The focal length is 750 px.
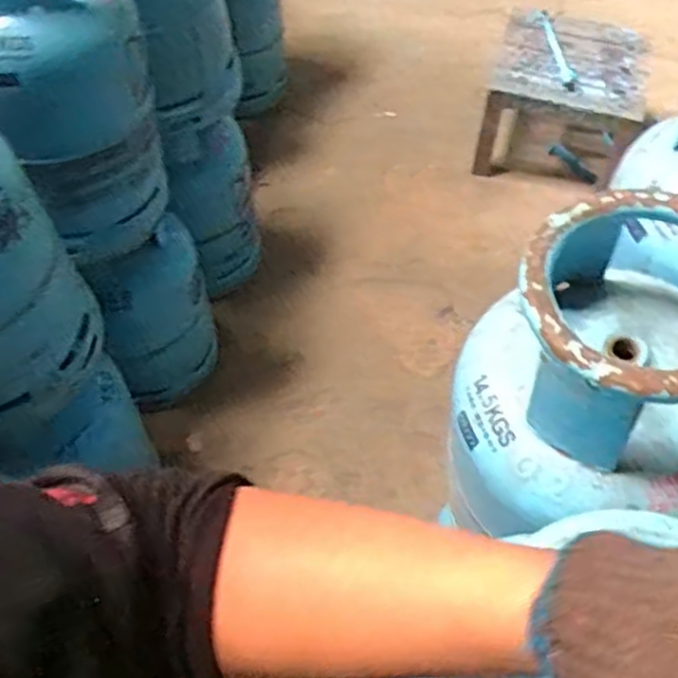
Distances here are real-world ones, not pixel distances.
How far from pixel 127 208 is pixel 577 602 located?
110.0 cm

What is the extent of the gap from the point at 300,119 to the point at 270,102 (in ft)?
0.324

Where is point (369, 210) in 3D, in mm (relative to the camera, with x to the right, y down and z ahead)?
(85, -353, 2048)

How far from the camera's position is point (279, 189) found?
204.9cm

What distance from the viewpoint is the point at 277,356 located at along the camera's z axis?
1.806m

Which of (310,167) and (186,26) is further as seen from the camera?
(310,167)

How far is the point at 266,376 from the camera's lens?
1775 mm

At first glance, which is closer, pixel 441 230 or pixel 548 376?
pixel 548 376

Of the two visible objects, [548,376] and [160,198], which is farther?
[160,198]

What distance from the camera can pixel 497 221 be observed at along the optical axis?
1989 millimetres

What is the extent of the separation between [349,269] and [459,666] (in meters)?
1.691

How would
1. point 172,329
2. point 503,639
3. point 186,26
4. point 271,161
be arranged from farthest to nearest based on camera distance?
1. point 271,161
2. point 172,329
3. point 186,26
4. point 503,639

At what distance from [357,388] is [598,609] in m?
1.525

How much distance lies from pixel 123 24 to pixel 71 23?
7.3cm

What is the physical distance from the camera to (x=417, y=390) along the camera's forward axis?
1.780 metres

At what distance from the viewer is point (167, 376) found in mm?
1662

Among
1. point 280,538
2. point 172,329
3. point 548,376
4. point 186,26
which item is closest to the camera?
point 280,538

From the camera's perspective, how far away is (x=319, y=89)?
228.4 cm

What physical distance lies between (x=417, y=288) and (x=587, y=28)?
3.130 ft

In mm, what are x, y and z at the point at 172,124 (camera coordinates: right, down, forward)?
(-304, -393, 1375)

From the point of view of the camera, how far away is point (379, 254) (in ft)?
6.537

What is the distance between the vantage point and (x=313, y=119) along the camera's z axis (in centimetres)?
219.6

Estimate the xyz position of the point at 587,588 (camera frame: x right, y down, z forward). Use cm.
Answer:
(8.7, 8.7, 26.3)
